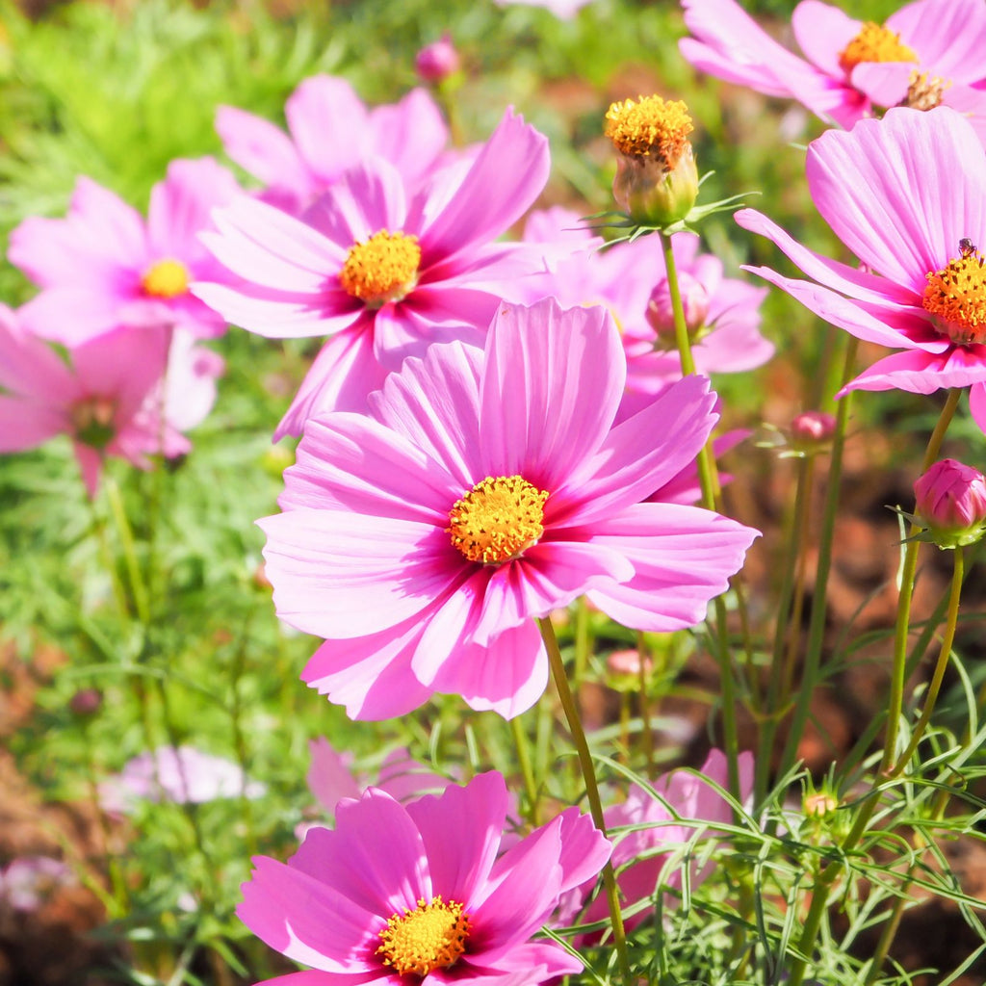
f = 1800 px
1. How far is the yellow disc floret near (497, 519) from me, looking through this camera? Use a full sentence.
The distance between the lens and the yellow disc floret near (497, 519) is 10.2 inches.
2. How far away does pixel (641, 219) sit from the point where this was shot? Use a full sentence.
From the lens, pixel (641, 219) is about 10.6 inches away.
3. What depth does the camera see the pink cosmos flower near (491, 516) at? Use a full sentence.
The camera is separated from the pink cosmos flower near (491, 516) by 10.3 inches.
